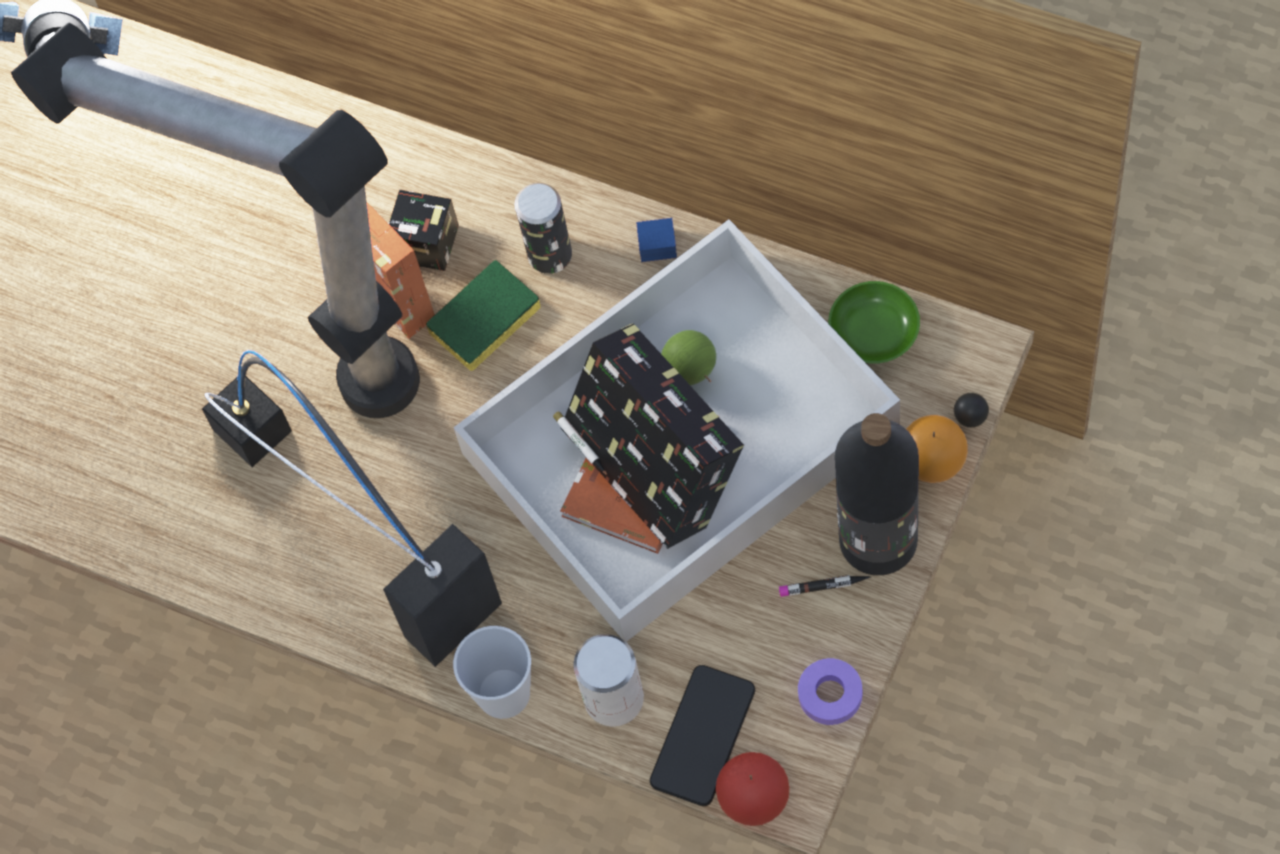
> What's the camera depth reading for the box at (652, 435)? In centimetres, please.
326
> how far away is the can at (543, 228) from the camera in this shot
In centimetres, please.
339
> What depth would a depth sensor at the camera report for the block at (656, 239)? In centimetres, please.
348
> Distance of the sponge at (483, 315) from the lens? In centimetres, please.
346
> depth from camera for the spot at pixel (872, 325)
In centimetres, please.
344
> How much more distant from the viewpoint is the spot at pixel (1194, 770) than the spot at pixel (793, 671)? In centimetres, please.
84
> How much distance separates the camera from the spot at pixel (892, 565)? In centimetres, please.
330
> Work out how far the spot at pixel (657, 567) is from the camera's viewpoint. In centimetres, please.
334
